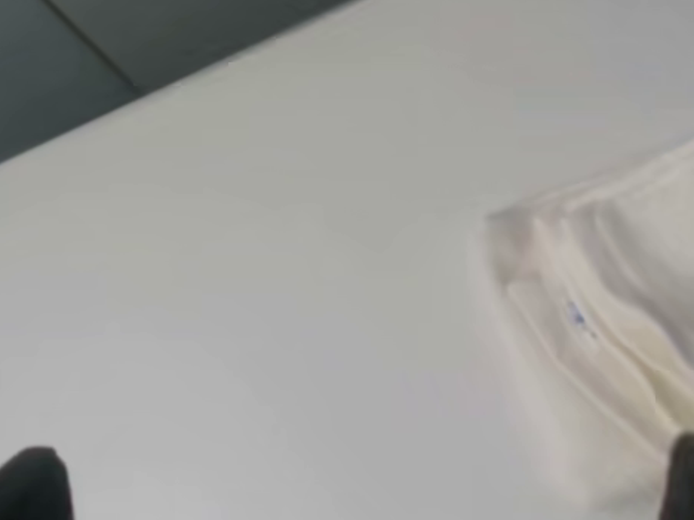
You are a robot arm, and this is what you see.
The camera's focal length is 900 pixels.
### I want the one farther from the camera, the spot at pixel (x=593, y=418) or the spot at pixel (x=402, y=129). Answer in a sentence.
It's the spot at pixel (x=402, y=129).

### What distance separates the spot at pixel (x=132, y=457) from the camera? Tell me briefly.
0.534 metres or so.

### Compute the depth of the spot at pixel (x=288, y=454) in camera coordinates. Answer in a sentence.
I'd say 0.516 metres.

### Guess how far the spot at pixel (x=3, y=326) is from the lens. Tell me briefly.
Looks like 0.576 metres.

